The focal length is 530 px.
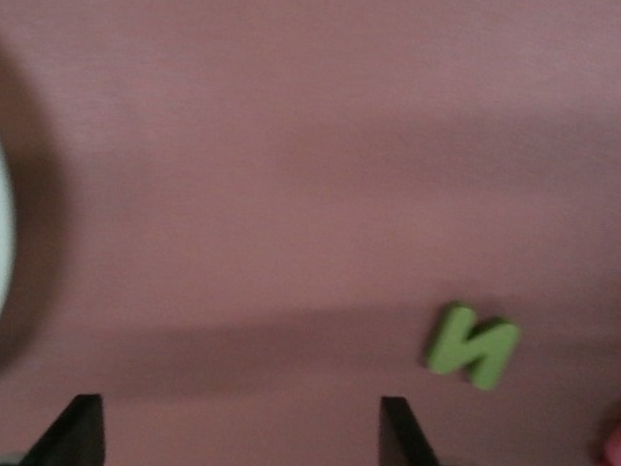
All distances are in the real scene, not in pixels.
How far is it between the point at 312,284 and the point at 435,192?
65 mm

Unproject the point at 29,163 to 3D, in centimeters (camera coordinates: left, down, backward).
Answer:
(11.8, -2.9, -21.5)

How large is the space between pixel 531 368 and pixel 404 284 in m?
0.070

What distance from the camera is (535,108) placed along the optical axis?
0.219 meters

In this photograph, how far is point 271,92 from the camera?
21.4 centimetres

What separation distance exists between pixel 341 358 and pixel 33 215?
0.148m

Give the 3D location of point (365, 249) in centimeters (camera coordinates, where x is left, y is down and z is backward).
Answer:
(-2.3, 0.7, -22.8)

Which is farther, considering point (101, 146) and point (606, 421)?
point (606, 421)

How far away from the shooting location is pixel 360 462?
250 millimetres

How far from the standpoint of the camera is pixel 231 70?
211mm

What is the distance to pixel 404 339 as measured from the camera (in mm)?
237

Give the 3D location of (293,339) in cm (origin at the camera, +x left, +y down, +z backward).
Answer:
(0.8, 4.7, -23.6)

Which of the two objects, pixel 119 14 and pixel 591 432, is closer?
pixel 119 14

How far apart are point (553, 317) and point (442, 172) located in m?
0.082

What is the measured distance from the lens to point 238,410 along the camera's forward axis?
0.794 ft

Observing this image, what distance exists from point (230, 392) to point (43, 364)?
0.087 metres

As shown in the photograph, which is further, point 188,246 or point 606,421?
point 606,421

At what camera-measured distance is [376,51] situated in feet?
0.695

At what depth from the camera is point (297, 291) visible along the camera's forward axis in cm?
23.1

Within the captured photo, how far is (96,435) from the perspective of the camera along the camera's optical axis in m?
0.144

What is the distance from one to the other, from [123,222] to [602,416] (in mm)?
231
